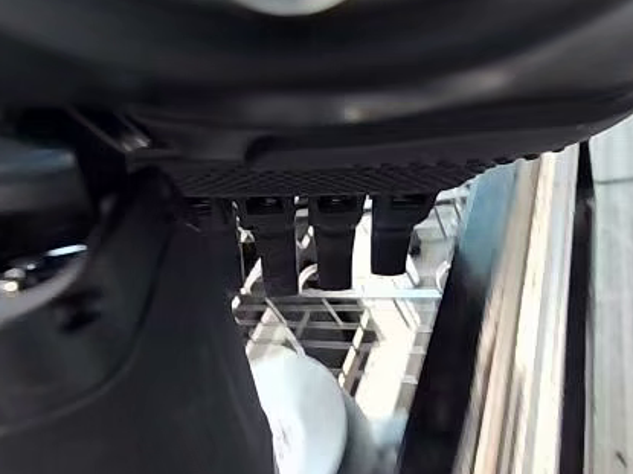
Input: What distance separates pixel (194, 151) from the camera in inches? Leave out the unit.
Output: 2.3
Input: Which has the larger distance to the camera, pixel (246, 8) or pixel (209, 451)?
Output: pixel (209, 451)
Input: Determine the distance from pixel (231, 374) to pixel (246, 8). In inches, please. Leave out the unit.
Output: 2.0
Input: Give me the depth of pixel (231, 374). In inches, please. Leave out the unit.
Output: 2.8
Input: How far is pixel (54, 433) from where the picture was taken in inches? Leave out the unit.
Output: 2.0
